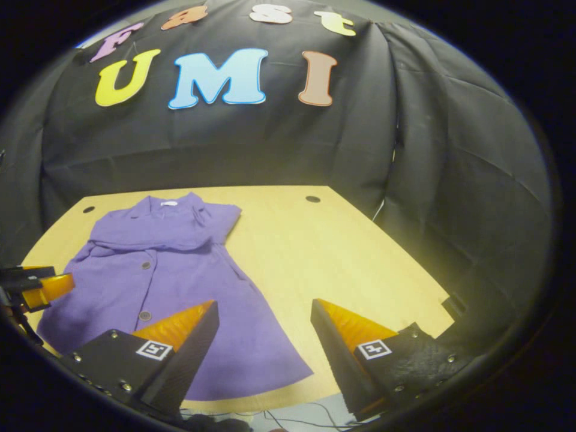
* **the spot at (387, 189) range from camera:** 0.767 metres
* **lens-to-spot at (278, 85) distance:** 0.524 metres
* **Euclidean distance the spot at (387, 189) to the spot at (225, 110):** 0.730 metres
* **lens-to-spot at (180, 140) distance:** 0.542 metres
